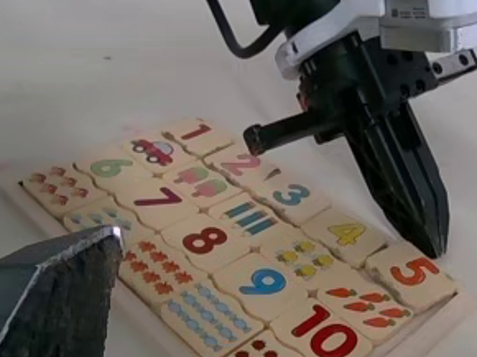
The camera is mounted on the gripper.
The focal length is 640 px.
- What is the true 3D distance from the number tile near (410, 275) to the puzzle board near (283, 303)?
A: 4.0 centimetres B: 6.2 centimetres
- B
- I'm about to grab the number tile near (410, 275). How wide is it?
A: 2.1 centimetres B: 3.6 centimetres C: 5.9 centimetres D: 1.3 centimetres
- B
- Estimate the camera's range to the puzzle board near (283, 303).
A: 26.9 centimetres B: 12.7 centimetres
- A
